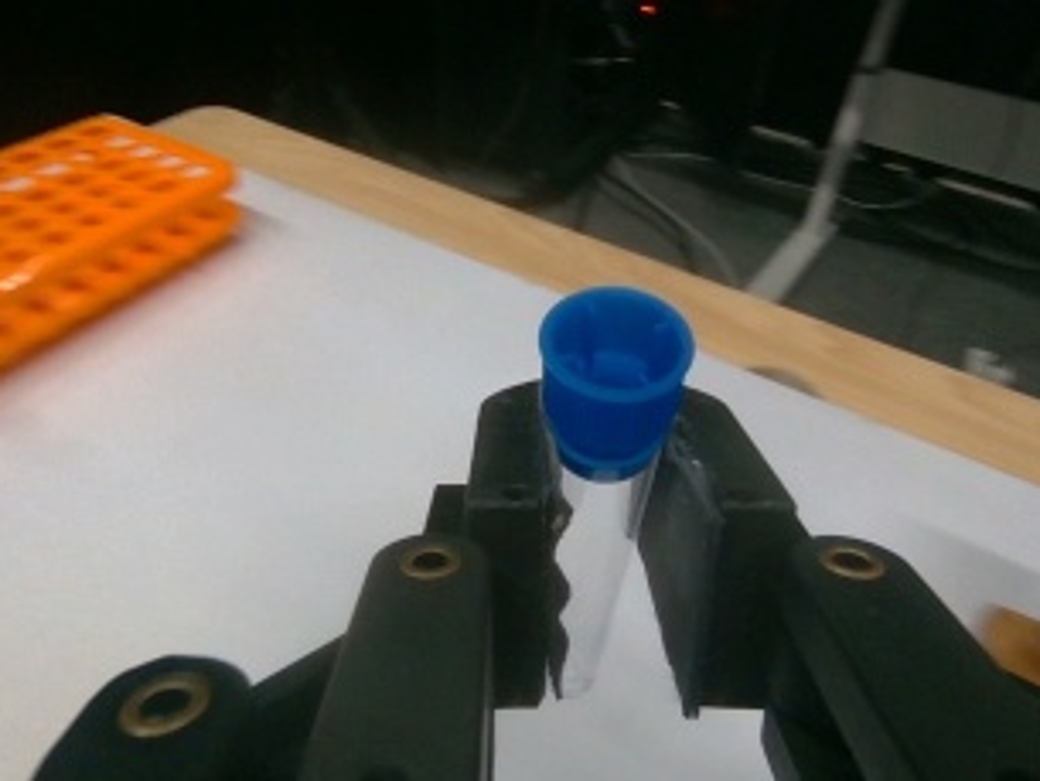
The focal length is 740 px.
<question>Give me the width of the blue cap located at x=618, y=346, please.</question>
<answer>1.4 centimeters.</answer>
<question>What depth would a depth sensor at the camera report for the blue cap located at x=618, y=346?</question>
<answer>8.2 centimeters.</answer>
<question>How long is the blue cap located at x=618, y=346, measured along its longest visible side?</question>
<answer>2.1 centimeters.</answer>
